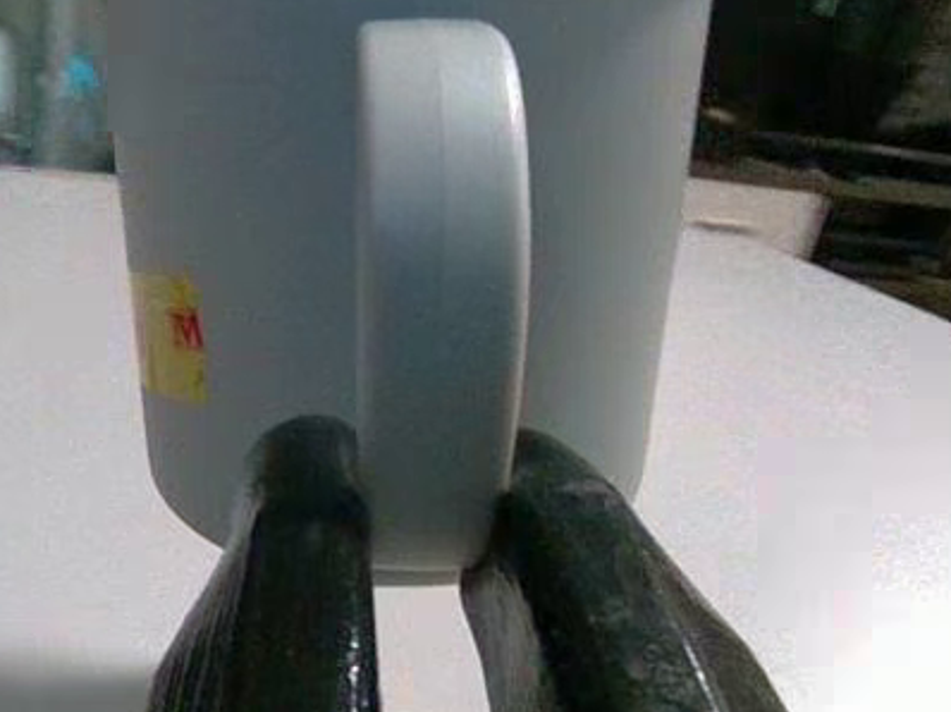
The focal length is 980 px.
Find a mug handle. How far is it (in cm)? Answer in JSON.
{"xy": [438, 280], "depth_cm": 7.8}
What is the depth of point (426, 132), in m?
0.08
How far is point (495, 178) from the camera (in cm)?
7.9
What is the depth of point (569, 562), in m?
0.07
